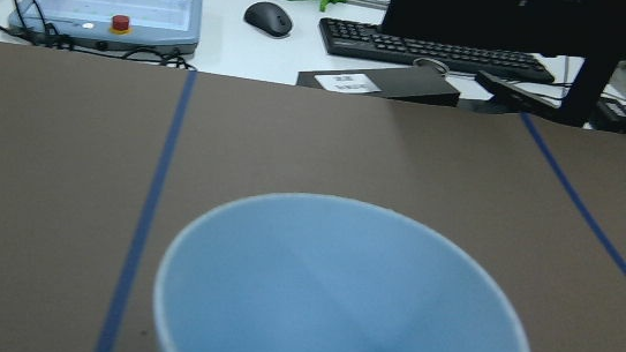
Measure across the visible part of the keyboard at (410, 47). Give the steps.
Real span ≈ 43.6 cm
Edge pixels: (322, 35), (545, 67)
Span in the image = √((545 - 322)² + (67 - 35)²) = 225 px
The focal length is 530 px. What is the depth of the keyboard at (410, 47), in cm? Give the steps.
Depth = focal length × real span / span in the image = 530 × 43.6 / 225 = 102.7 cm
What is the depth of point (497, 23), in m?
0.71
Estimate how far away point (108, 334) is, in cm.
31.7
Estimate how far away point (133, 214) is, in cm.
40.3
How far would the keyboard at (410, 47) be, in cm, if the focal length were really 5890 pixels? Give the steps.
Depth = focal length × real span / span in the image = 5890 × 43.6 / 225 = 1141.4 cm
